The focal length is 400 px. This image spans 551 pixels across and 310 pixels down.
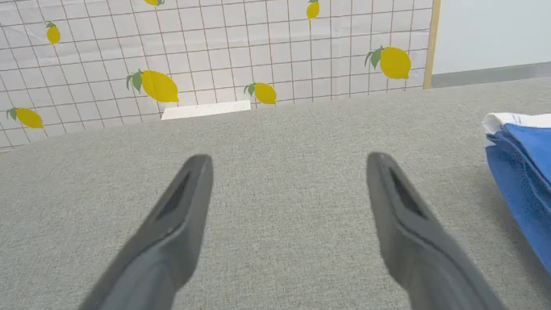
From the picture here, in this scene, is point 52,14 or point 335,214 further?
point 52,14

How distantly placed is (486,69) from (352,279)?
1.20 metres

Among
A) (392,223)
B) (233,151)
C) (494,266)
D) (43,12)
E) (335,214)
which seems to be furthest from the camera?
(43,12)

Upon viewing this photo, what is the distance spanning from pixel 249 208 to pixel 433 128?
208 mm

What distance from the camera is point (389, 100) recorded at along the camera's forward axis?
47.0 cm

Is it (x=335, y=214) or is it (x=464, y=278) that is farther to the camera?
(x=335, y=214)

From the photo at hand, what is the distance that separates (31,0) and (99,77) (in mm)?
210

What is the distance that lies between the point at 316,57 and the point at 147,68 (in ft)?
1.34

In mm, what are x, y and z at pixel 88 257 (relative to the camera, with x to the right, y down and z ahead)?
(-139, 75, 291)

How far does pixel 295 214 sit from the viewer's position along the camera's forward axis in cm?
30.4

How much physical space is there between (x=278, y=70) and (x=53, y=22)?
1.701ft

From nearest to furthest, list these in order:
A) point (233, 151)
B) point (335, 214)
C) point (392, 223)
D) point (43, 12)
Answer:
point (392, 223) < point (335, 214) < point (233, 151) < point (43, 12)

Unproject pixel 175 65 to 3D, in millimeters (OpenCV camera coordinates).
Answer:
(-240, -215, 927)

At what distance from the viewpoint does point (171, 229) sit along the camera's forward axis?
3.14 inches

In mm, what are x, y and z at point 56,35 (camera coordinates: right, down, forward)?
(-492, -271, 860)

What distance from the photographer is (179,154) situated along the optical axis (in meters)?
0.40

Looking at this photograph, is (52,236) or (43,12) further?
(43,12)

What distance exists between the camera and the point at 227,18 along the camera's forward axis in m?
0.88

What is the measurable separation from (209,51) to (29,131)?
507 mm

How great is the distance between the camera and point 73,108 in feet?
3.15

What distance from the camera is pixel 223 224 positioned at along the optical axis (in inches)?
11.91

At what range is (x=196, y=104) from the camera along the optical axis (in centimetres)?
98.6

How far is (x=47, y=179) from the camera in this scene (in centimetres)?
39.0
